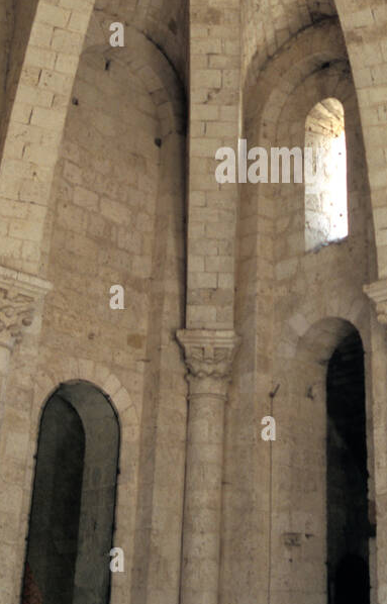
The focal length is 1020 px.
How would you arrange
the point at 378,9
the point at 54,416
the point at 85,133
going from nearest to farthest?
the point at 378,9 → the point at 85,133 → the point at 54,416

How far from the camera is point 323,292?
13.4 m

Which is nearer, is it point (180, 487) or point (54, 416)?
point (180, 487)

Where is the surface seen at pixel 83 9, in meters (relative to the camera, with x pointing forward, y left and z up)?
(12.47, 1.36, 3.62)

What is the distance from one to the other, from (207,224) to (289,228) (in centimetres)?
116

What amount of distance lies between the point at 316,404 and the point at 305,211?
8.70 ft

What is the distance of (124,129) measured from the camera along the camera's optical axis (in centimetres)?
1493

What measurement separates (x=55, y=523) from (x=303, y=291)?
6723 mm

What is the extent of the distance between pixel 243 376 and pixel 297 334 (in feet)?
3.03

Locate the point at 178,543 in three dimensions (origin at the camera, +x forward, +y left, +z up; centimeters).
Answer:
(1344, 18, -309)

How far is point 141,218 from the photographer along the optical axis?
48.6ft

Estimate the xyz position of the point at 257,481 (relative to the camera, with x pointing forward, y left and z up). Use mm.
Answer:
(13198, -823, -2272)

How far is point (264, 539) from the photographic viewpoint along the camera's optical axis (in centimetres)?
1305

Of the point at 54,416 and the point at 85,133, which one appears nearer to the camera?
the point at 85,133

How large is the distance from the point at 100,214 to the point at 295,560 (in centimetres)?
531

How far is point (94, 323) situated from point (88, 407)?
115 centimetres

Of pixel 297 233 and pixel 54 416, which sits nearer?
pixel 297 233

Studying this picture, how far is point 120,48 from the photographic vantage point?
1482 cm

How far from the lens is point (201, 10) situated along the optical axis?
42.7 ft

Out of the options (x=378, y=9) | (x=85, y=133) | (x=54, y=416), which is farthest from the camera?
(x=54, y=416)

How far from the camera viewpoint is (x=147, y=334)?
47.1 feet

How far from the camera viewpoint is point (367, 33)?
40.1 ft

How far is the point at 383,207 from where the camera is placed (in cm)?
1217
